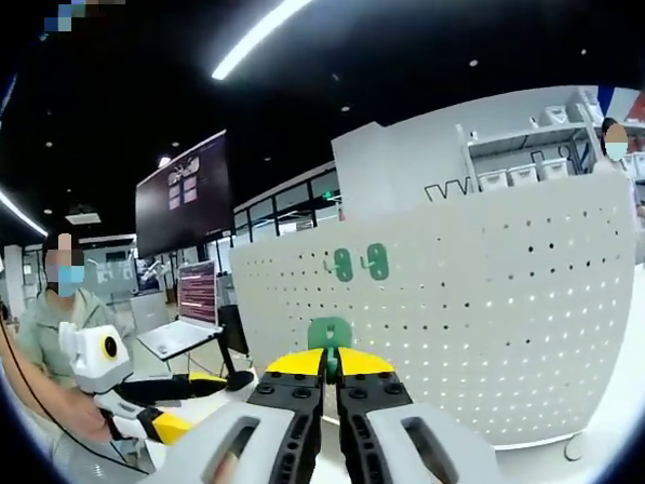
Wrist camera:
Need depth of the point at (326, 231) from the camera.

About 316 mm.

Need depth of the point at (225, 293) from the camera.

About 3023 mm.

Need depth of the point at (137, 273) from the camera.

About 3749 mm.

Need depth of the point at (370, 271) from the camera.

About 279 mm.

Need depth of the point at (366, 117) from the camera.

About 2642 mm.

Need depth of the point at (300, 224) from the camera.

About 4451 mm.

